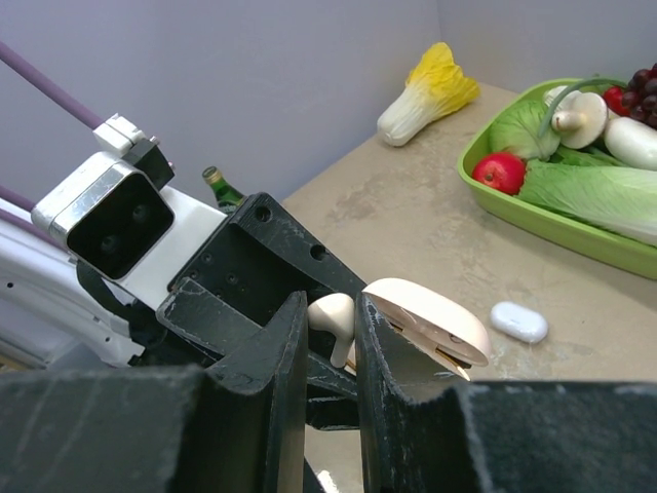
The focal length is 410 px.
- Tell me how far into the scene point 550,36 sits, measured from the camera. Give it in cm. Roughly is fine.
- around 66 centimeters
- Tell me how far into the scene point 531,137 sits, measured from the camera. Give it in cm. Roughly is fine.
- around 58 centimeters
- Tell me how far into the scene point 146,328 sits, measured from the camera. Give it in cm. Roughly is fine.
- around 30 centimeters
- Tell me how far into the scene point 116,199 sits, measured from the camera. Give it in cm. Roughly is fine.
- around 16 centimeters
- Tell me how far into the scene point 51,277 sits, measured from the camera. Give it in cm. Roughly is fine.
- around 30 centimeters
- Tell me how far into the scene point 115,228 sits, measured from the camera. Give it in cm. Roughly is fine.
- around 17 centimeters
